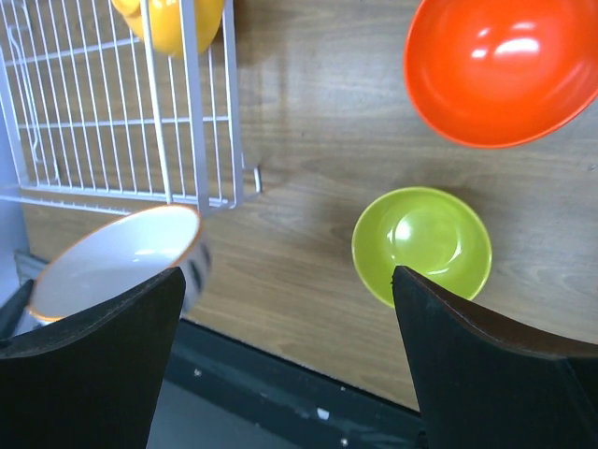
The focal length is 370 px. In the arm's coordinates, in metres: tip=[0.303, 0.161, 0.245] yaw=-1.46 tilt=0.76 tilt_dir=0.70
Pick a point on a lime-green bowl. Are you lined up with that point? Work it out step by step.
Lime-green bowl: at (420, 228)
Spot straight below the gripper: (398, 197)
Offset right in the picture: about 0.013 m
Offset up in the picture: about -0.034 m
Picture right, in the arm's axes = (cos(yaw), sin(yaw)) = (cos(-1.46), sin(-1.46)) = (0.111, -0.994)
Picture up, in the arm's axes = (-sin(yaw), cos(yaw)) = (0.994, 0.111)
Move = offset right * picture right + offset up * picture up = 0.013 * (0.111, -0.994) + (-0.034) * (0.994, 0.111) = (-0.032, -0.017) m
Target = tip + move = (0.303, 0.161) + (-0.032, -0.017) = (0.271, 0.144) m
Distance to move = sqrt((-0.032)^2 + (-0.017)^2) = 0.036 m
Lined up (within 0.02 m)? 0.036 >= 0.02, so no
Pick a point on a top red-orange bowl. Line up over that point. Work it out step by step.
Top red-orange bowl: at (501, 70)
Spot straight below the gripper: (398, 197)
Offset right in the picture: about 0.067 m
Offset up in the picture: about 0.091 m
Picture right, in the arm's axes = (cos(yaw), sin(yaw)) = (cos(-1.46), sin(-1.46)) = (0.111, -0.994)
Picture up, in the arm's axes = (-sin(yaw), cos(yaw)) = (0.994, 0.111)
Move = offset right * picture right + offset up * picture up = 0.067 * (0.111, -0.994) + 0.091 * (0.994, 0.111) = (0.098, -0.056) m
Target = tip + move = (0.303, 0.161) + (0.098, -0.056) = (0.401, 0.105) m
Distance to move = sqrt(0.098^2 + (-0.056)^2) = 0.113 m
Lined up already (within 0.02 m)? 0.113 >= 0.02, so no
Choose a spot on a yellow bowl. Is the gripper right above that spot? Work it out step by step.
Yellow bowl: at (166, 36)
Spot straight below the gripper: (398, 197)
Offset right in the picture: about -0.196 m
Offset up in the picture: about 0.139 m
Picture right, in the arm's axes = (cos(yaw), sin(yaw)) = (cos(-1.46), sin(-1.46)) = (0.111, -0.994)
Picture up, in the arm's axes = (-sin(yaw), cos(yaw)) = (0.994, 0.111)
Move = offset right * picture right + offset up * picture up = -0.196 * (0.111, -0.994) + 0.139 * (0.994, 0.111) = (0.116, 0.210) m
Target = tip + move = (0.303, 0.161) + (0.116, 0.210) = (0.419, 0.371) m
Distance to move = sqrt(0.116^2 + 0.210^2) = 0.240 m
Lined up (within 0.02 m)? 0.240 >= 0.02, so no
